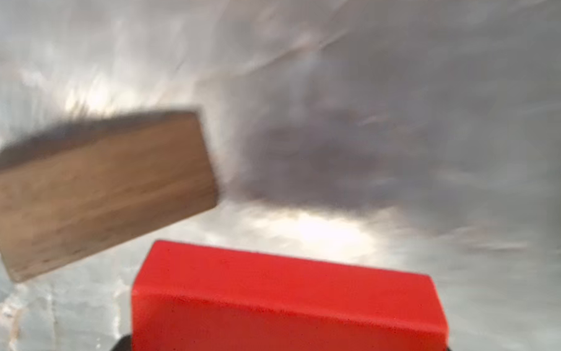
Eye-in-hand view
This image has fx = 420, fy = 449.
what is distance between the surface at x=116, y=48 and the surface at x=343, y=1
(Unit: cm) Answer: My estimate is 6.3 centimeters.
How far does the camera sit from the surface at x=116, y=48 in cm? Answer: About 11.1 centimeters from the camera.
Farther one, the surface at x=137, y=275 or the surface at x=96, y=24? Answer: The farther one is the surface at x=96, y=24.
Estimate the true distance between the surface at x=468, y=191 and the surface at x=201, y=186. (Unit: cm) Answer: Close to 7.8 centimeters.
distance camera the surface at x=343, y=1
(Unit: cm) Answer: About 10.5 centimeters from the camera.
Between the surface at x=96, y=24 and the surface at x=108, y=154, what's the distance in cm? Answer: Approximately 3.3 centimeters.
